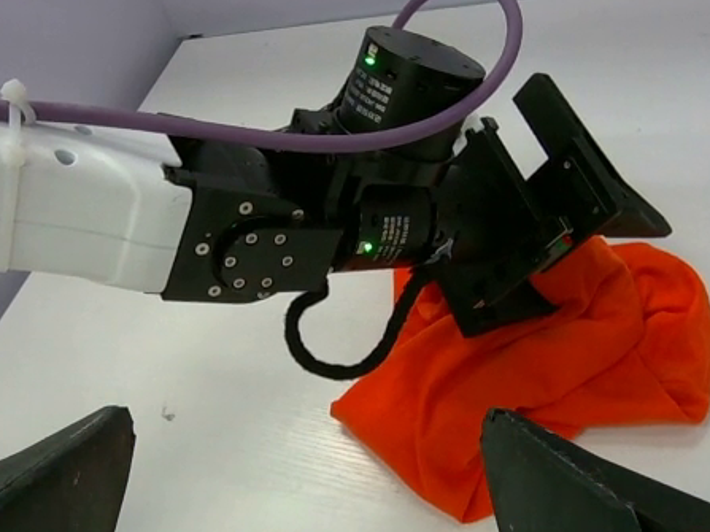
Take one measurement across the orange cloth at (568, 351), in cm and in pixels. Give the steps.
Actual span ≈ 25.2 cm
Edges: (364, 442), (705, 291)
Apparent span = √((705 − 364)² + (442 − 291)²) = 373 px
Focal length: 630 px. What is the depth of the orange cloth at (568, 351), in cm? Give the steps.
Depth = focal length × actual span / apparent span = 630 × 25.2 / 373 = 42.6 cm
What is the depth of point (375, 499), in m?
0.437
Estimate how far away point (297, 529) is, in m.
0.446
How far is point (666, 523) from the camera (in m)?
0.076
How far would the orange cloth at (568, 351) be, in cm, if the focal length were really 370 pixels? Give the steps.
Depth = focal length × actual span / apparent span = 370 × 25.2 / 373 = 25.0 cm
